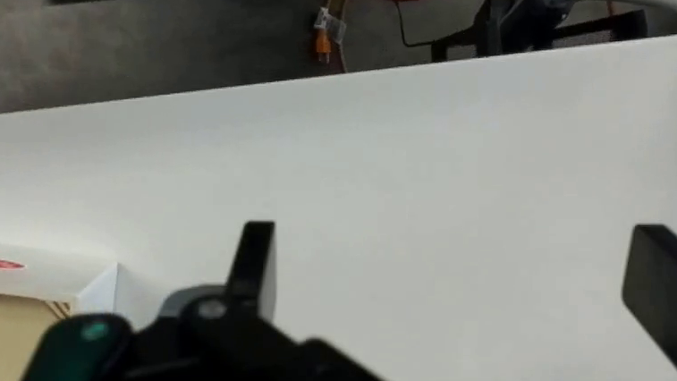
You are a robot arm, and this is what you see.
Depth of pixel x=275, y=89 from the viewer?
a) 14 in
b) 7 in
a) 14 in
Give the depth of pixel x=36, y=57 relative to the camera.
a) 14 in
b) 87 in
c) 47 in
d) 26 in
c) 47 in
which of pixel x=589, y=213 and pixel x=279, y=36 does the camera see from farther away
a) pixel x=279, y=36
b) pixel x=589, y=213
a) pixel x=279, y=36
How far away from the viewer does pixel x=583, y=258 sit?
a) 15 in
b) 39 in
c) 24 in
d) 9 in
a) 15 in
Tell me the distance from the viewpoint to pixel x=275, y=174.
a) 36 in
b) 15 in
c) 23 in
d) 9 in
b) 15 in
